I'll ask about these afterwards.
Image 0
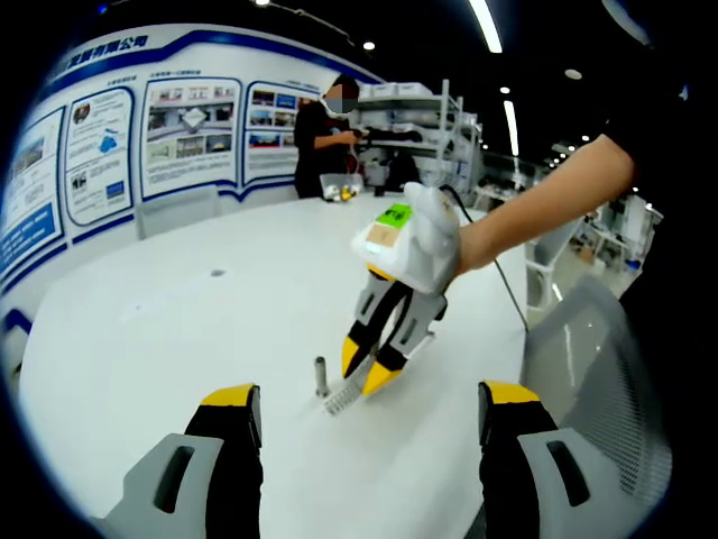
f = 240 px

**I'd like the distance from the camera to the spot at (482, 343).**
Its depth is about 341mm.

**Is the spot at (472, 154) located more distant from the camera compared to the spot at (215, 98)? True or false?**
True.

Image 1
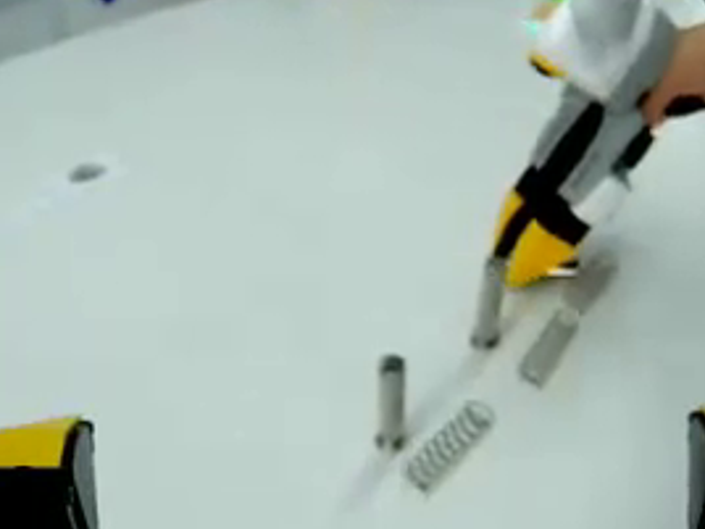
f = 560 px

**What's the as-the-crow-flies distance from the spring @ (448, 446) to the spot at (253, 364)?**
Approximately 118mm.

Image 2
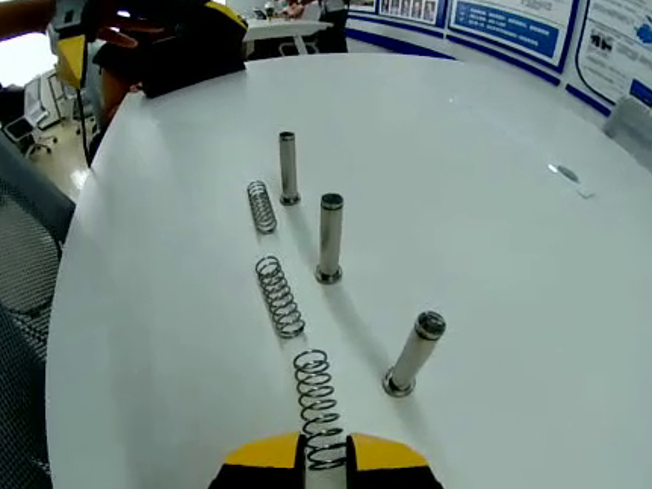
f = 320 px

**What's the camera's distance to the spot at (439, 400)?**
Depth: 143mm.

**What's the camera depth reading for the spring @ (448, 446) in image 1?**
Depth: 263mm.

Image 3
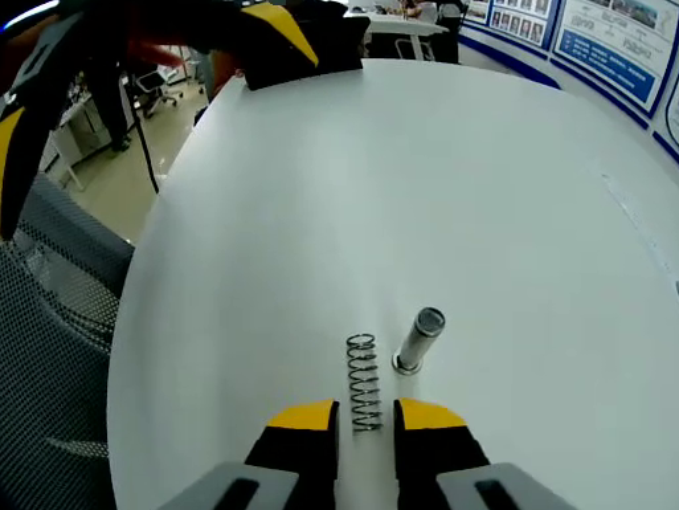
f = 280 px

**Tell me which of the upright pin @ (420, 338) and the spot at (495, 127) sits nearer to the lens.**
The upright pin @ (420, 338) is nearer the lens.

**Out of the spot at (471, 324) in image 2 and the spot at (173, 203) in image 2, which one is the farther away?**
The spot at (173, 203) in image 2 is the more distant one.

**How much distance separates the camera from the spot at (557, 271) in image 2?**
214mm or so.

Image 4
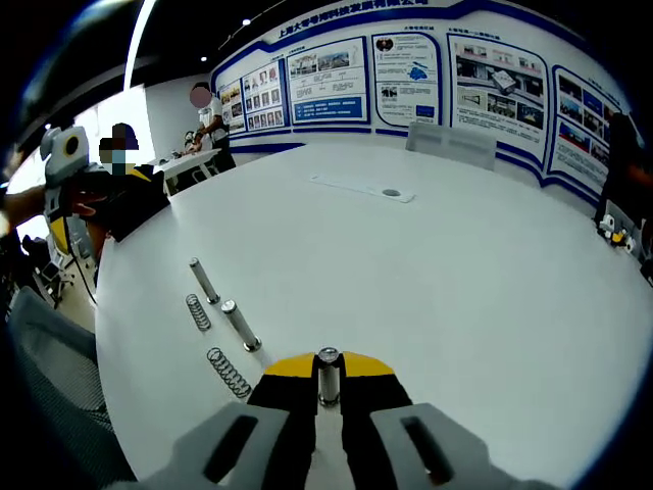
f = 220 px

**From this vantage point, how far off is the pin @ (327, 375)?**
It's 114mm away.

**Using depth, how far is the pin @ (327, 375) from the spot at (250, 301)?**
It comes to 138mm.

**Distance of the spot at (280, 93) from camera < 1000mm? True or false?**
False.

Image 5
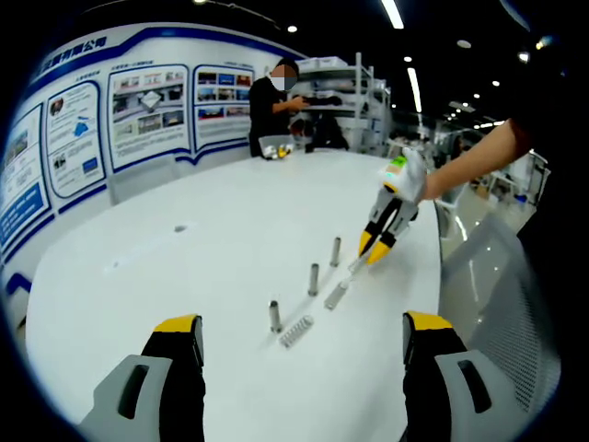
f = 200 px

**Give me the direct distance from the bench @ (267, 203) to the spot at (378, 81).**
My estimate is 3254mm.

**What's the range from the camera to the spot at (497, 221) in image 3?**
I'd say 207mm.

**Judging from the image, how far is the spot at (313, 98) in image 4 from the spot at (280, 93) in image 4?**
Roughly 655mm.

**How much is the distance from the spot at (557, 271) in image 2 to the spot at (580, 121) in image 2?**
About 798mm, straight-line.

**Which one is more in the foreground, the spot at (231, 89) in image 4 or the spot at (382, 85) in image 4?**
Should be the spot at (382, 85) in image 4.

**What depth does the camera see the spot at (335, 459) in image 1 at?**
It's 264mm away.

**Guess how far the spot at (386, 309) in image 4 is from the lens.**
I'd say 202mm.

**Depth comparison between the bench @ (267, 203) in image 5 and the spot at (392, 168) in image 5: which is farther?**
My answer is the bench @ (267, 203) in image 5.

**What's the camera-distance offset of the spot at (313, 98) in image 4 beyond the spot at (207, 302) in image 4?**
1949mm.

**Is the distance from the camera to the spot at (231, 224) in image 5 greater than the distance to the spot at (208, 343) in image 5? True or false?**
True.

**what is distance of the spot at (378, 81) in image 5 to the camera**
About 2389mm from the camera.

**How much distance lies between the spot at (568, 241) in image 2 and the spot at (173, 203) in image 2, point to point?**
Estimated: 369mm.

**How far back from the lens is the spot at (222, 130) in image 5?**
About 2158mm.

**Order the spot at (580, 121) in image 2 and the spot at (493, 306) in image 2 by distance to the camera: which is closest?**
The spot at (493, 306) in image 2, I think.

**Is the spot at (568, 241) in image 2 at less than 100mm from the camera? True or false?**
False.

